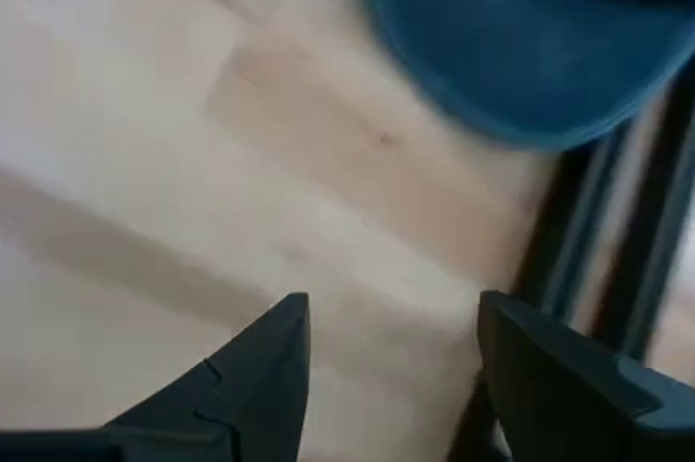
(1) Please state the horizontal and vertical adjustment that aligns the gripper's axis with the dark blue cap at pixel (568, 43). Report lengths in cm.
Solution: 8.6 right; 5.4 up
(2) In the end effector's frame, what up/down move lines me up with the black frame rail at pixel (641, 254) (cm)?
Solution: 4.6 down
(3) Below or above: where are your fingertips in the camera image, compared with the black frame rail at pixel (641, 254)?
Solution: below
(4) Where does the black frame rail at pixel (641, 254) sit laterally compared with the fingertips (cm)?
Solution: 13.5 right
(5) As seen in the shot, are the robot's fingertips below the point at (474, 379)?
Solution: no
